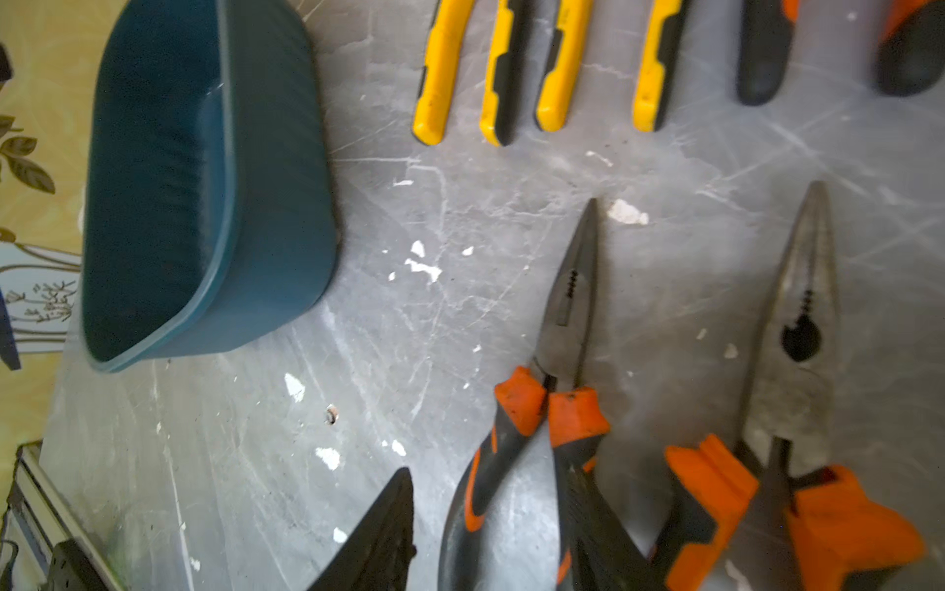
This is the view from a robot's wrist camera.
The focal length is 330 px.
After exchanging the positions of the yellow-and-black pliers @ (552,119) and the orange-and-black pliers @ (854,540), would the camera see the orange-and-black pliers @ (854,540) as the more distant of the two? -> yes
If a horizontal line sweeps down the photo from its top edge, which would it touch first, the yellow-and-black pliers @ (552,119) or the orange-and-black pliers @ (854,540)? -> the yellow-and-black pliers
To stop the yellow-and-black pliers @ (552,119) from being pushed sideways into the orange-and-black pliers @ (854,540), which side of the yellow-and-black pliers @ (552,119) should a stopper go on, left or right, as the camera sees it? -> right
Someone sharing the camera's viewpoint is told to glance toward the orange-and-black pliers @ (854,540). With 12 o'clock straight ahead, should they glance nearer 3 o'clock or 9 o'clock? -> 3 o'clock
